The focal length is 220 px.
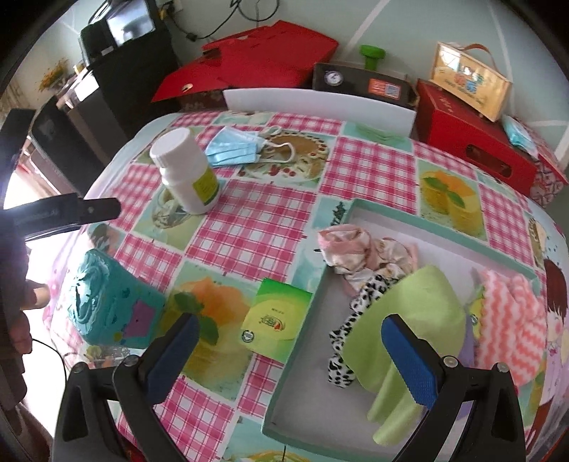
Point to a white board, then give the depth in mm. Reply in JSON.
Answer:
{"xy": [320, 103], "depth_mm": 347}

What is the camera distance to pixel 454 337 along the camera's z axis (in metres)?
0.10

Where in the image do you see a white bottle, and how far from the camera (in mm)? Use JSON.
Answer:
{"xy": [189, 171], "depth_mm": 200}

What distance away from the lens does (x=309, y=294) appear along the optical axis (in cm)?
17.8

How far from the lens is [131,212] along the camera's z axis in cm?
27.9

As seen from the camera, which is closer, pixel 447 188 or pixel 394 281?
pixel 394 281

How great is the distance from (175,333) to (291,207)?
198mm

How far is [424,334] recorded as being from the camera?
0.11 meters

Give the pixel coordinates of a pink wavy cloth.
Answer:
(512, 320)

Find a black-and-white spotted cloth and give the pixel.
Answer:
(350,320)

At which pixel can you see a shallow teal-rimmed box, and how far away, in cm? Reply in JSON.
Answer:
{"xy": [313, 359], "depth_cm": 17.0}

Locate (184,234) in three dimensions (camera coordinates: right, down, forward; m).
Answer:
(-0.130, -0.020, 0.250)

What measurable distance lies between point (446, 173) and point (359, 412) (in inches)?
13.14

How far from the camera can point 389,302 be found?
0.14m

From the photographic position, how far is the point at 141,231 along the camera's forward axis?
0.851 ft

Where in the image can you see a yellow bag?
(469, 85)

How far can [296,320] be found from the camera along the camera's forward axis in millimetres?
167

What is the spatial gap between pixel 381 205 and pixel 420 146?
19.4 cm

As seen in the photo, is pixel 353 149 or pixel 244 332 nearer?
pixel 244 332

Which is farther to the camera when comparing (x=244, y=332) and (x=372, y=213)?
(x=372, y=213)

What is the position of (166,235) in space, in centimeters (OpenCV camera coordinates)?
(-15.8, -2.0, 25.1)

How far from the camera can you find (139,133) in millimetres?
401

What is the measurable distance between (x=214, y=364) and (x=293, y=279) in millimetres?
115
